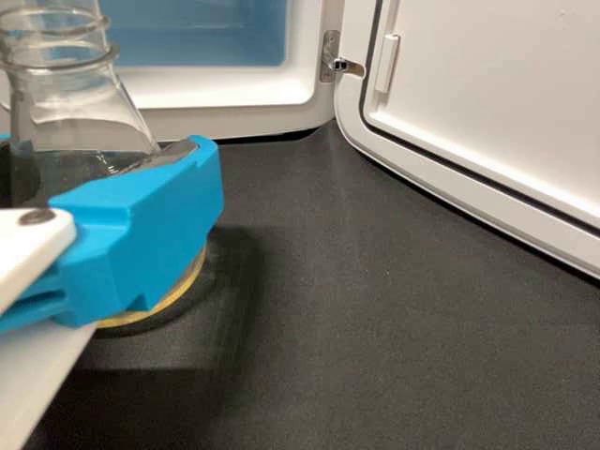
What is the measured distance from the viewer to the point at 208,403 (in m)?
0.153

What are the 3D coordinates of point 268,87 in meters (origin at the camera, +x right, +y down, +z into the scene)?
(-0.023, -0.113, 0.335)

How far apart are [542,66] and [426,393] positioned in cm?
16.2

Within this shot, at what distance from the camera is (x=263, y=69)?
1.203 feet

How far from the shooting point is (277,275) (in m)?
0.207

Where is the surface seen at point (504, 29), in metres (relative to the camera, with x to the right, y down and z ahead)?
(0.104, -0.098, 0.206)

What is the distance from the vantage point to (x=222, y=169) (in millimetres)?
284

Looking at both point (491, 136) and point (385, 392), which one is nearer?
point (385, 392)

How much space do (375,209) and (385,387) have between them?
0.121 m

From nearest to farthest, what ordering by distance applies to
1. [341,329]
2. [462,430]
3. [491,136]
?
1. [462,430]
2. [341,329]
3. [491,136]

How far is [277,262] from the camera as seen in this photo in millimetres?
214

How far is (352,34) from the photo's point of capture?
27.3 cm

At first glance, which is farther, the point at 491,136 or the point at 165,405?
the point at 491,136

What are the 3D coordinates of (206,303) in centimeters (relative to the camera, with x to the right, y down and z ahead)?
(-4.2, 3.6, 19.0)

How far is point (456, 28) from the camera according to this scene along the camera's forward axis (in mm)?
224

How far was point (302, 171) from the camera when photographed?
28.8cm

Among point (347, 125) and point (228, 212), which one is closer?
point (228, 212)

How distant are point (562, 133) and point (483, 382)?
127mm

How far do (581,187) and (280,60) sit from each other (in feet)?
0.864

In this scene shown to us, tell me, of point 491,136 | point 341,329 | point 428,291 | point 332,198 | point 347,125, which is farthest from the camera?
point 347,125

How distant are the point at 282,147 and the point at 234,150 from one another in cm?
3.7

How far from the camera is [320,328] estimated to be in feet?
0.600

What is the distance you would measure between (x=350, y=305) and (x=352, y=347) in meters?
0.023
